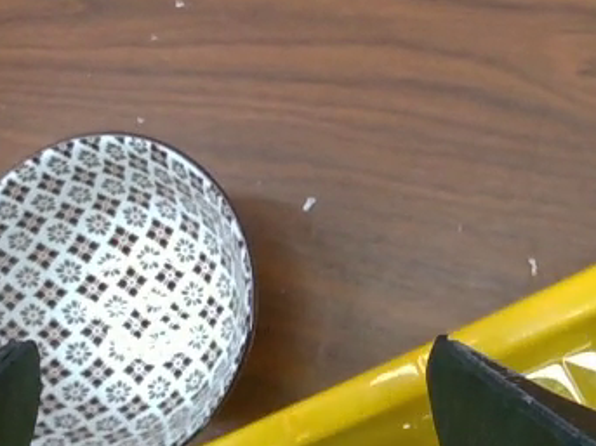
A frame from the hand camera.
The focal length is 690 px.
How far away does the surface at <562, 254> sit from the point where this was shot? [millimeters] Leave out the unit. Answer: 251
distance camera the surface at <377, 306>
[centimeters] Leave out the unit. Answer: 26.0
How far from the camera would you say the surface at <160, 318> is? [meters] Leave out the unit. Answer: 0.264
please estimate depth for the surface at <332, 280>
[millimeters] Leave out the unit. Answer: 266
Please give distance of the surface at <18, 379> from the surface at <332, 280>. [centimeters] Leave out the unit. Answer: 15.5
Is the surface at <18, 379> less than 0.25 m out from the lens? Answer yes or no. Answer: yes
